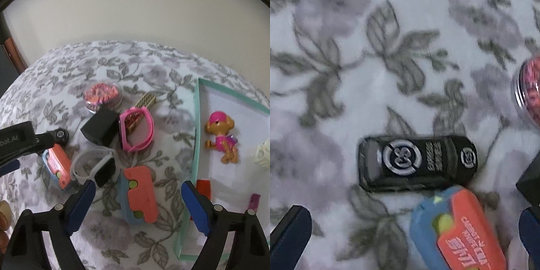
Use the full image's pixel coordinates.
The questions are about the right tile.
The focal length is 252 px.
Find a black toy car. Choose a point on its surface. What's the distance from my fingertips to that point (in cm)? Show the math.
Where the fingertips would meet: pixel (412, 202), depth ~ 13.1 cm
Black toy car: pixel (417, 163), depth ~ 12.8 cm
Ahead = object depth - fingertip depth = 12.8 - 13.1 = -0.3 cm
Right of the fingertips ~ 0.2 cm
Down from the fingertips ~ -2.1 cm
Straight-line distance = sqrt(ahead**2 + right**2 + down**2) = sqrt((-0.3)**2 + 0.2**2 + (-2.1)**2) = 2.1 cm
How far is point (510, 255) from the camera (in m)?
0.14
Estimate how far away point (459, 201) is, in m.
0.12
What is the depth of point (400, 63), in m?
0.17
